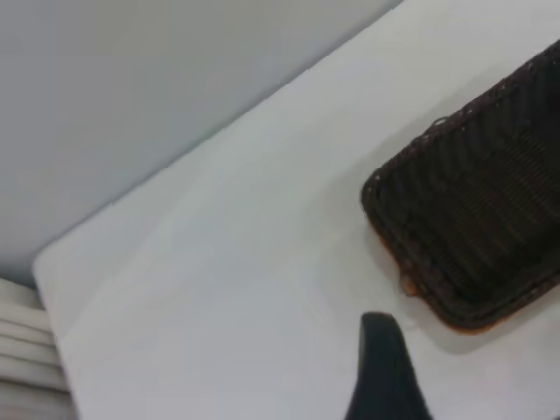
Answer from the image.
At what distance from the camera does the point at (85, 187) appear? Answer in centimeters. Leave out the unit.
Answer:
80.3
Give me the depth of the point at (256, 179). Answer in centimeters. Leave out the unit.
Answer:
79.0
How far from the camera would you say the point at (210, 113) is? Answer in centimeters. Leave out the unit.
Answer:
81.6
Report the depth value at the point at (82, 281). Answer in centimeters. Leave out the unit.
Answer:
80.6
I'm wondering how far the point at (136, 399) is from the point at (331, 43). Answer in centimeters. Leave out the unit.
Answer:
58.8
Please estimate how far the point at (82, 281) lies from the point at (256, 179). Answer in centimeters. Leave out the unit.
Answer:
30.1
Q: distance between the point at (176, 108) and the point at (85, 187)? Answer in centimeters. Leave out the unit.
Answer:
18.3
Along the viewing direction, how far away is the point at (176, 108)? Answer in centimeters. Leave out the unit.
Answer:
77.2
